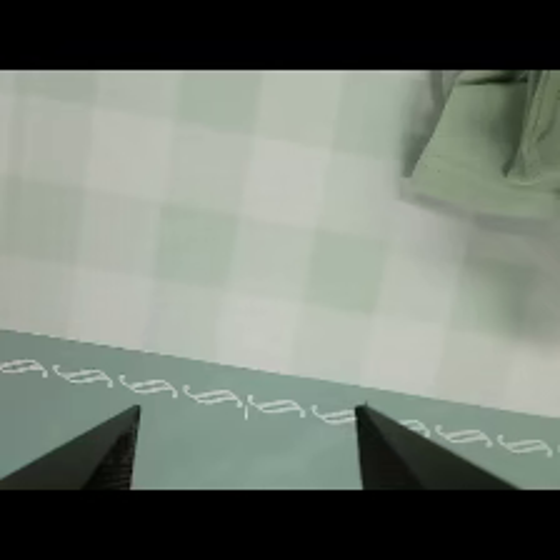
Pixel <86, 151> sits 289 millimeters from the camera.
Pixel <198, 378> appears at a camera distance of 318 millimeters.
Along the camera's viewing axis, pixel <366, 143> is 291 millimeters out.
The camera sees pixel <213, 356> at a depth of 315 millimeters.
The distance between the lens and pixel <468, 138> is 291 millimeters.
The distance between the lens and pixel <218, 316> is 310 millimeters.
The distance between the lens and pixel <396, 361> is 319 millimeters.
